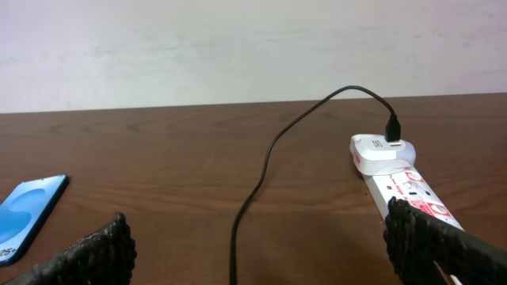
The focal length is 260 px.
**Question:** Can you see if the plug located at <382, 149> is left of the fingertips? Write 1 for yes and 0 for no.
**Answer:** 0

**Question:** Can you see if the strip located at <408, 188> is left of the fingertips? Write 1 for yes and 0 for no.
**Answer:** 0

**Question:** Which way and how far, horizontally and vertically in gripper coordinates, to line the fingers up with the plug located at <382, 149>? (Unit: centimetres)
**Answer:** right: 16.2, down: 7.0

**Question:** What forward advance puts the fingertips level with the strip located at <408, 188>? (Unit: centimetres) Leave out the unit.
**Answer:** 17.9

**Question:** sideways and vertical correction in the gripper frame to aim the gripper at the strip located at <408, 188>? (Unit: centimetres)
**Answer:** right: 18.3, down: 10.4

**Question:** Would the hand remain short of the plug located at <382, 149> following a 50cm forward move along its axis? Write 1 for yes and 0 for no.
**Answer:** 0

